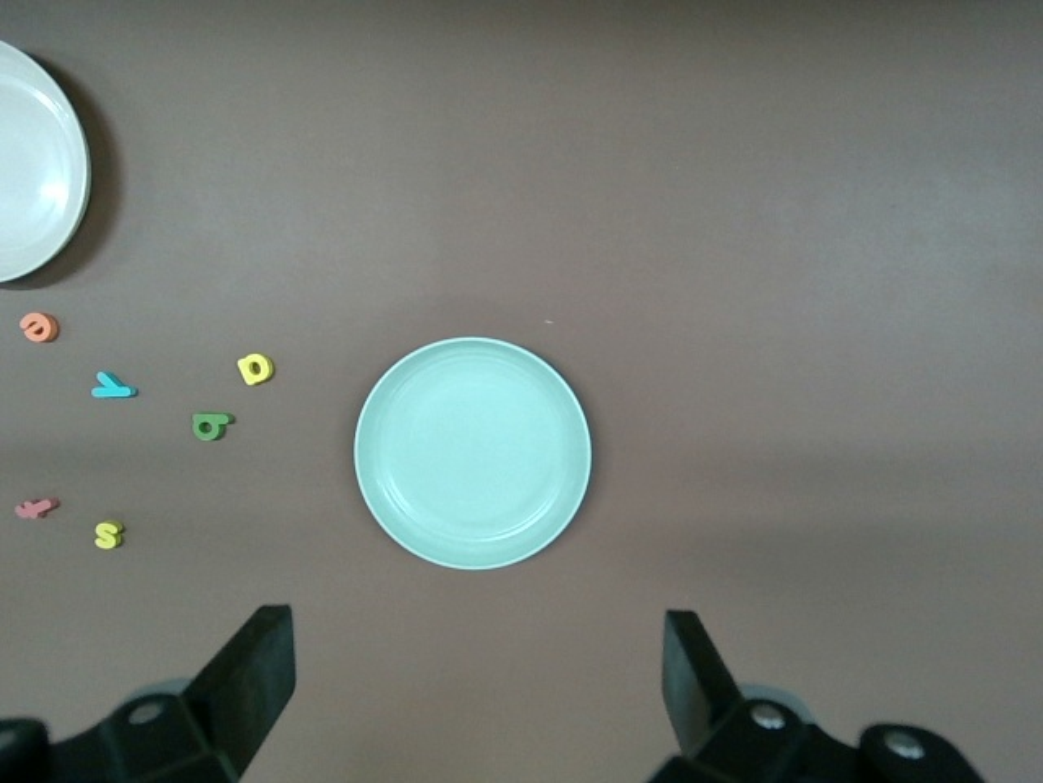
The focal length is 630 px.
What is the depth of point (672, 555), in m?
0.558
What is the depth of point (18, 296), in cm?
55.2
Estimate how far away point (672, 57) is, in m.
0.508
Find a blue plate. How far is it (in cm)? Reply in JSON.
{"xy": [473, 436], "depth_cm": 54.6}
